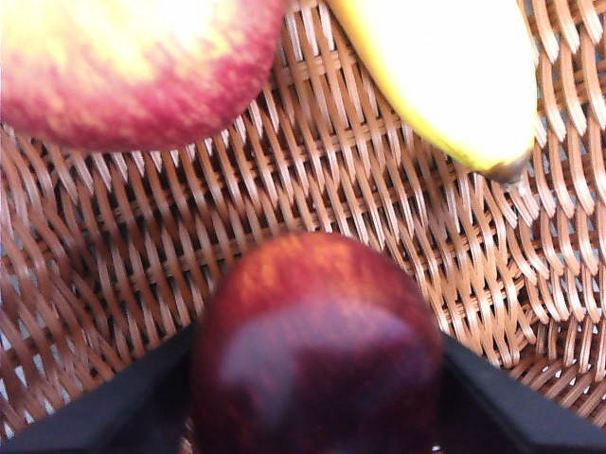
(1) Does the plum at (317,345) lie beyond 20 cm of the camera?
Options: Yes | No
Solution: No
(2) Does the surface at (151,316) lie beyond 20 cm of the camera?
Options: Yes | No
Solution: No
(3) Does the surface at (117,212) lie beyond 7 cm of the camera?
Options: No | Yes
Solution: Yes
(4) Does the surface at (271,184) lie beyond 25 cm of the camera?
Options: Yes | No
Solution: No
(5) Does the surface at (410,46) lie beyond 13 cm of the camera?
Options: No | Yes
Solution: No
